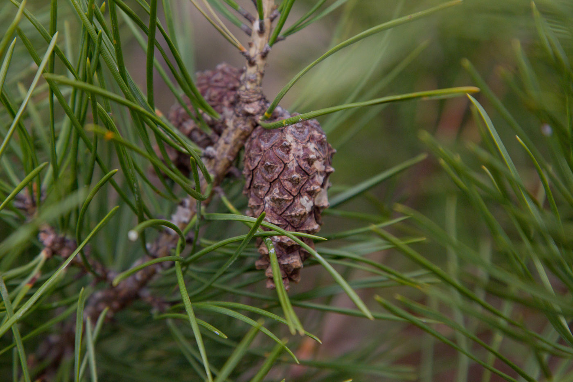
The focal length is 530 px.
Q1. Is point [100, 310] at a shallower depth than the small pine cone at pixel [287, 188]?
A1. no

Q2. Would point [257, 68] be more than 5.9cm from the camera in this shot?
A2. yes

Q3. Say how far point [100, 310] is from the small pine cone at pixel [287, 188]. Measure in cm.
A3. 8.5cm

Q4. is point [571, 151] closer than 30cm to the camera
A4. yes

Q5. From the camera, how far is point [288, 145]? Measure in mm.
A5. 132mm

